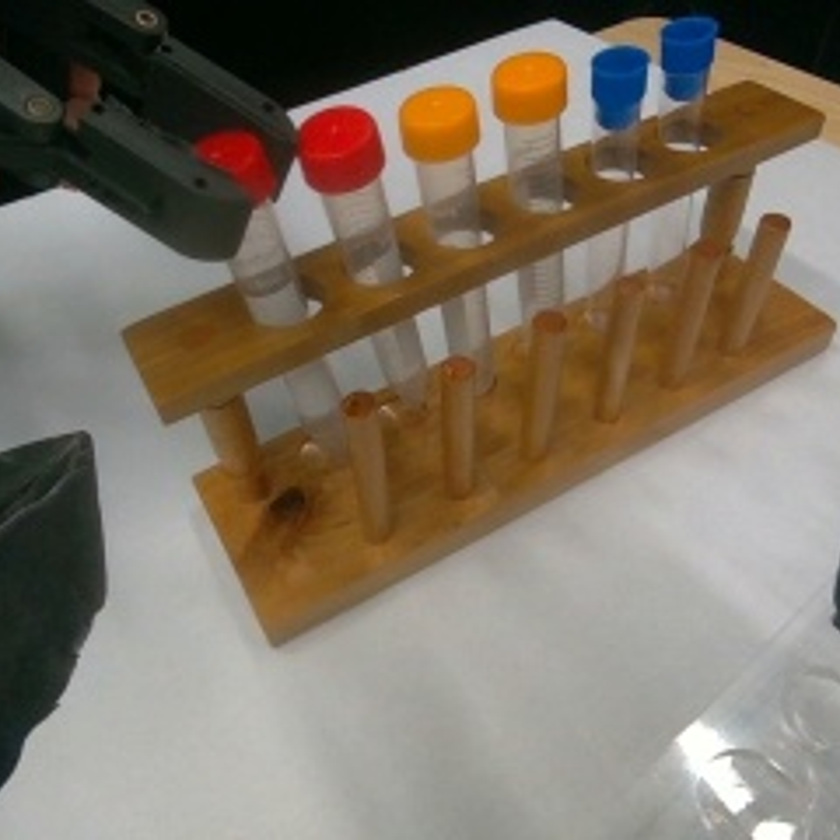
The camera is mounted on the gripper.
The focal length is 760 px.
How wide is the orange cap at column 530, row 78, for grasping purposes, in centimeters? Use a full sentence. For the orange cap at column 530, row 78, the width is 2 centimeters.
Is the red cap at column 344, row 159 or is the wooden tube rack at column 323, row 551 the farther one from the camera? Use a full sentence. Comparing the red cap at column 344, row 159 with the wooden tube rack at column 323, row 551, the object at greater depth is the wooden tube rack.
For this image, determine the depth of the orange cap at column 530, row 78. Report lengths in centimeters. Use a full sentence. In camera coordinates, the orange cap at column 530, row 78 has a depth of 20 centimeters.
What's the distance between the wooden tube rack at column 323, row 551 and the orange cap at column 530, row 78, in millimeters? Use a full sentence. The straight-line distance between the wooden tube rack at column 323, row 551 and the orange cap at column 530, row 78 is 150 millimeters.
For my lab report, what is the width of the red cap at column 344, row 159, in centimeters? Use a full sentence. Width-wise, the red cap at column 344, row 159 comes in at 2 centimeters.
